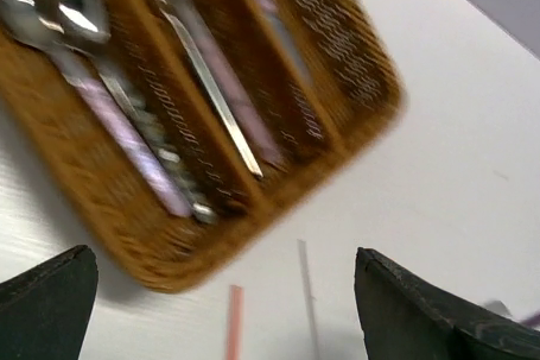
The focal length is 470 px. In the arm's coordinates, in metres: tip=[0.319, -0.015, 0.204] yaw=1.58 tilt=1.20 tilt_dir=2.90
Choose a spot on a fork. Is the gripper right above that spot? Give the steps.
Fork: pixel (191, 50)
Spot straight below the gripper: (78, 288)
Offset right in the picture ~ 0.066 m
Offset up in the picture ~ 0.186 m
Picture right, in the arm's axes = (cos(yaw), sin(yaw)) = (cos(1.58), sin(1.58)) = (-0.009, 1.000)
Picture up, in the arm's axes = (-sin(yaw), cos(yaw)) = (-1.000, -0.009)
Move = offset right * picture right + offset up * picture up = 0.066 * (-0.009, 1.000) + 0.186 * (-1.000, -0.009) = (-0.187, 0.064) m
Goal = tip + move = (0.319, -0.015) + (-0.187, 0.064) = (0.132, 0.049) m
Distance to move = sqrt((-0.187)**2 + 0.064**2) = 0.198 m
Lined up (within 0.02 m)? 0.198 >= 0.02, so no
